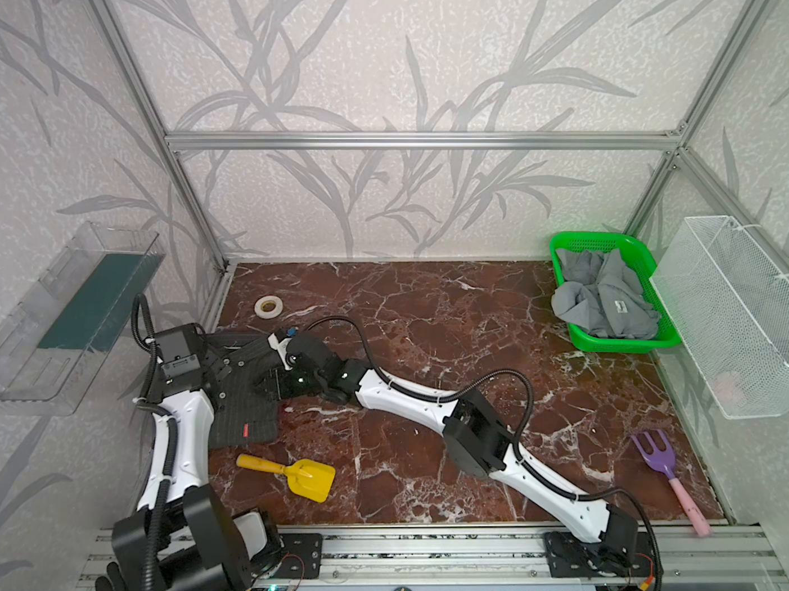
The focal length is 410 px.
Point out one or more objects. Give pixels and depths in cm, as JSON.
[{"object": "green plastic basket", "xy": [609, 300], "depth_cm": 104.8}, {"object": "white tape roll", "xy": [270, 307], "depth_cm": 114.2}]
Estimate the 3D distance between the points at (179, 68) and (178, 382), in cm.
67.5
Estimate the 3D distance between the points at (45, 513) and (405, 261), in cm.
95.1
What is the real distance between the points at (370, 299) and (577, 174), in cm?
64.2
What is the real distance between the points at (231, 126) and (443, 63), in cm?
50.2
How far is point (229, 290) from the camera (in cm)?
119.2
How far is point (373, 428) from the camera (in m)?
0.92
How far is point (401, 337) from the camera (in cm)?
107.4
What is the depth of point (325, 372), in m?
0.77
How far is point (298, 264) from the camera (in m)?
1.25
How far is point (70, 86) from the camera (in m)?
0.72
